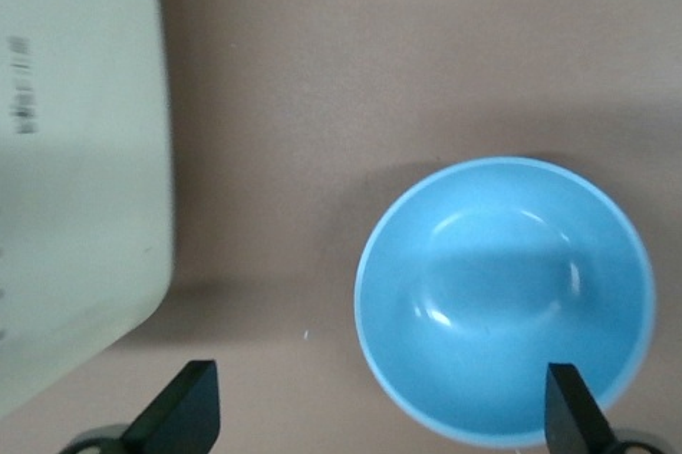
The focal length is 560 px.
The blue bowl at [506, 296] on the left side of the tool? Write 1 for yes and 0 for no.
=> 0
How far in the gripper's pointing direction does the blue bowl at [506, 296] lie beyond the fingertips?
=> 12.9 centimetres.
